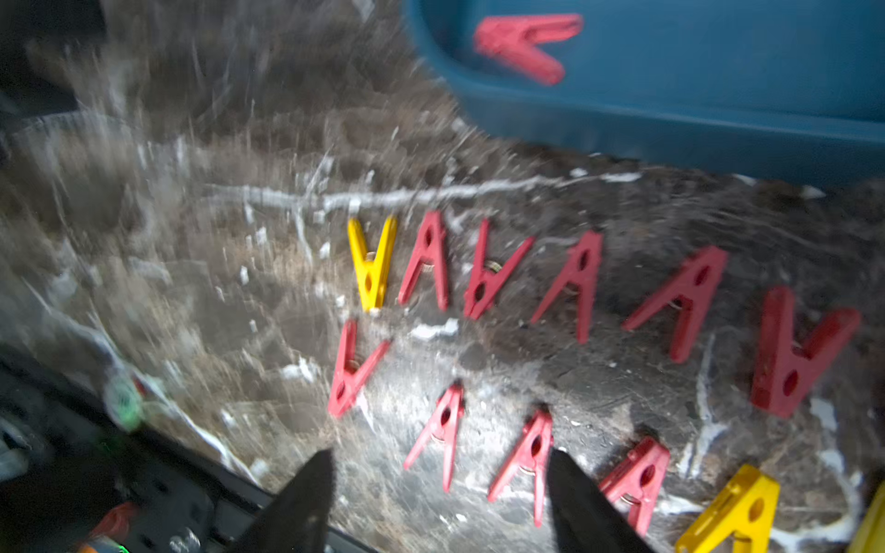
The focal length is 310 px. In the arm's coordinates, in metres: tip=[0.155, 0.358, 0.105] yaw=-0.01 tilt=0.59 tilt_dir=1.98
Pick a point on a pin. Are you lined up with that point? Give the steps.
Pin: at (739, 513)
Going straight down, the gripper lands at: (480, 386)
Gap right in the image ≈ 0.121 m
Gap up in the image ≈ -0.044 m
Image right, in the arm's axes = (cos(yaw), sin(yaw)) = (cos(-0.01), sin(-0.01)) = (1.000, -0.010)
Image up, in the arm's axes = (-sin(yaw), cos(yaw)) = (0.010, 1.000)
Move = gap right × image right + gap up × image up = 0.121 × (1.000, -0.010) + (-0.044) × (0.010, 1.000) = (0.121, -0.045) m
Target = tip + move = (0.155, 0.358) + (0.121, -0.045) = (0.276, 0.313) m
Distance to move = √(0.121² + (-0.045)²) = 0.129 m
Lined up (within 0.02 m)? 0.129 ≥ 0.02, so no
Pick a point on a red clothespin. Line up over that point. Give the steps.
Red clothespin: at (791, 367)
Going straight down, the gripper lands at: (480, 386)
Gap right in the image ≈ 0.144 m
Gap up in the image ≈ 0.020 m
Image right, in the arm's axes = (cos(yaw), sin(yaw)) = (cos(-0.01), sin(-0.01)) = (1.000, -0.010)
Image up, in the arm's axes = (-sin(yaw), cos(yaw)) = (0.010, 1.000)
Move = gap right × image right + gap up × image up = 0.144 × (1.000, -0.010) + 0.020 × (0.010, 1.000) = (0.144, 0.019) m
Target = tip + move = (0.155, 0.358) + (0.144, 0.019) = (0.299, 0.377) m
Distance to move = √(0.144² + 0.019²) = 0.145 m
Lined up to begin with (within 0.02 m)? 0.145 ≥ 0.02, so no
